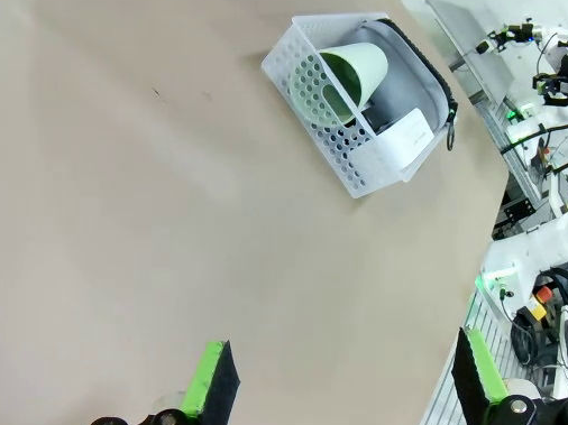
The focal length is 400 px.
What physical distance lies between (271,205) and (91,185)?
0.168m

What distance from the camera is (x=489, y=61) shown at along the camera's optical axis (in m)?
1.963

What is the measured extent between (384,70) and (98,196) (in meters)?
0.398

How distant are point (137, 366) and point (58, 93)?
0.712 ft

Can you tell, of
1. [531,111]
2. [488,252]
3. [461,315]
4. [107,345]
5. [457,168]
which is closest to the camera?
[107,345]

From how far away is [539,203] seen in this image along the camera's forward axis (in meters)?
1.760

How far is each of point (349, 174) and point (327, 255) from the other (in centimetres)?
10.7

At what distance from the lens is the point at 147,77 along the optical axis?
1.142ft

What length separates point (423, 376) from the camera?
42.2cm

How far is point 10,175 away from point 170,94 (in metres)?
0.167

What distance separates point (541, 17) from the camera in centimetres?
254.5

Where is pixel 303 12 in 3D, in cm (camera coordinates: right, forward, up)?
(2.5, 58.9, 31.6)

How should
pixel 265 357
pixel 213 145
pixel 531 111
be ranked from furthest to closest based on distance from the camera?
pixel 531 111, pixel 213 145, pixel 265 357

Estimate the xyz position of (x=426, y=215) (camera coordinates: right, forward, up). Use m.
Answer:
(0.207, 0.569, -0.004)

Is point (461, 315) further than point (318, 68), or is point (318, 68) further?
point (461, 315)

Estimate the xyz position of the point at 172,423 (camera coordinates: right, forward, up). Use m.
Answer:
(-0.029, 0.089, -0.052)

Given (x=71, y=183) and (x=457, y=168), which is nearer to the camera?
(x=71, y=183)

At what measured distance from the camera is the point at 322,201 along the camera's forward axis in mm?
432

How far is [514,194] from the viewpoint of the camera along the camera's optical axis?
1.899 m

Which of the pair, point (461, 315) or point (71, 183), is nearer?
point (71, 183)

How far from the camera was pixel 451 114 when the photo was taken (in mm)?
555

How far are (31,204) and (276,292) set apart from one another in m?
0.209

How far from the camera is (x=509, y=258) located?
87.0cm
